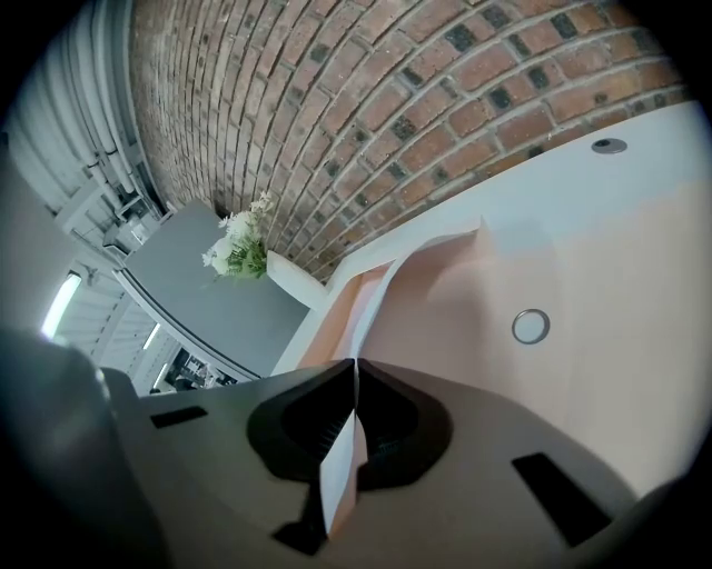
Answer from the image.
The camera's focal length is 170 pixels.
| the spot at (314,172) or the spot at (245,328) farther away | the spot at (245,328) |
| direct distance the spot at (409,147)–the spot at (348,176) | 16.5 centimetres |
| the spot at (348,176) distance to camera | 38.1 centimetres |
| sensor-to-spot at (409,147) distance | 27.6 centimetres |
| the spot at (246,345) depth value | 65.1 centimetres |
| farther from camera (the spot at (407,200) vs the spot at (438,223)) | the spot at (407,200) |
